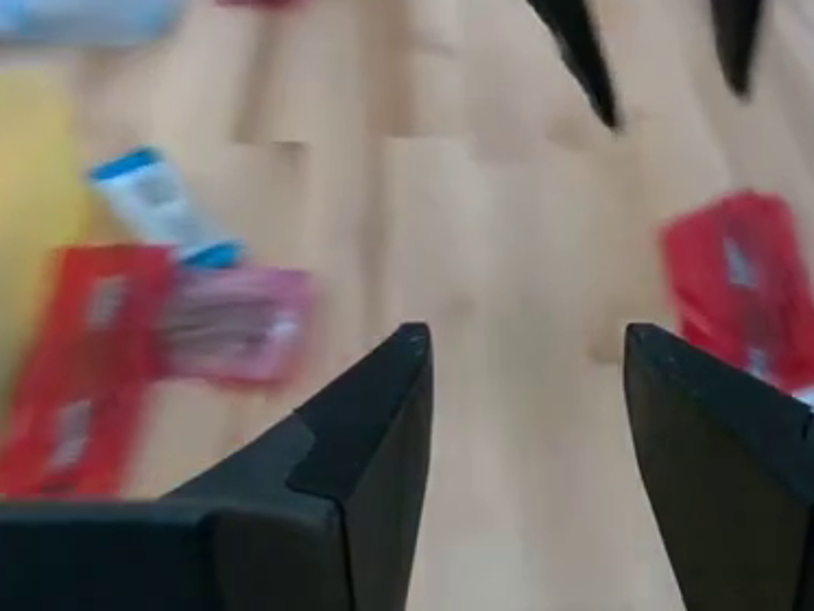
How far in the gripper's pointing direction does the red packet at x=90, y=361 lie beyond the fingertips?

156mm

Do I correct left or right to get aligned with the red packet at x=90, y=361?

left

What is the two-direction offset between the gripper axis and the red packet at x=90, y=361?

left 165mm; down 94mm

